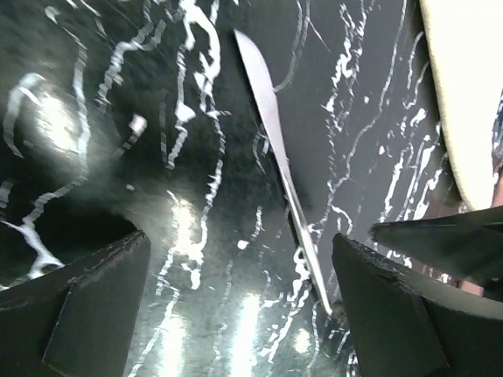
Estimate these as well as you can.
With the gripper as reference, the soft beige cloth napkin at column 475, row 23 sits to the right.
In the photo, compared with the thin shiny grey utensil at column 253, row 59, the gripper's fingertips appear lower.
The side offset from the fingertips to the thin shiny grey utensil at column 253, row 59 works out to 0.4 cm to the right.
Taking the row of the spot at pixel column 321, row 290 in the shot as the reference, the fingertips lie above it.
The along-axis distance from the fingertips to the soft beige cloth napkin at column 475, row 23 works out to 21.1 cm.
